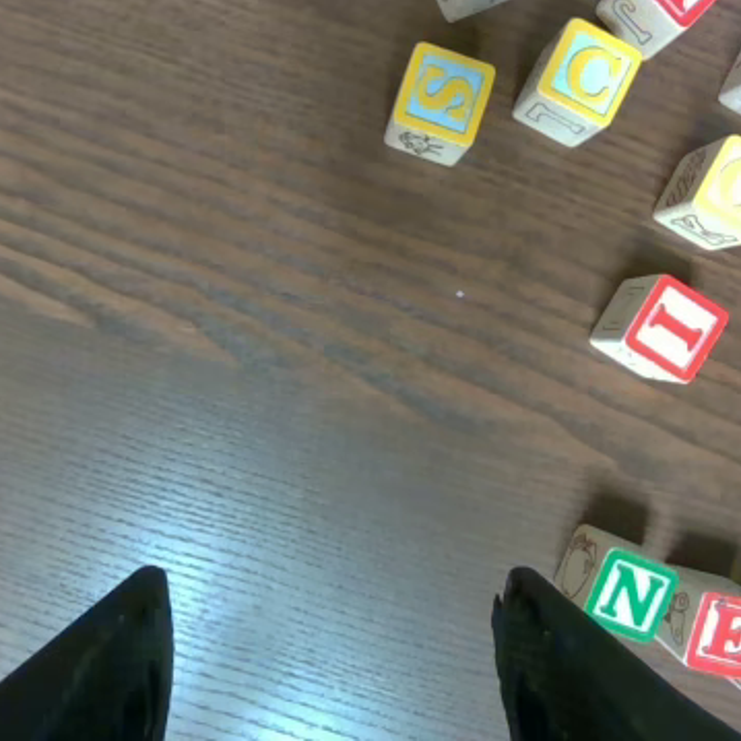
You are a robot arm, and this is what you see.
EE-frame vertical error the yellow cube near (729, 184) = up: 2.7 centimetres
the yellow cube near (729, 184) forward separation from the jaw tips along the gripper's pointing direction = 17.4 centimetres
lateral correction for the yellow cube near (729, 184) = right
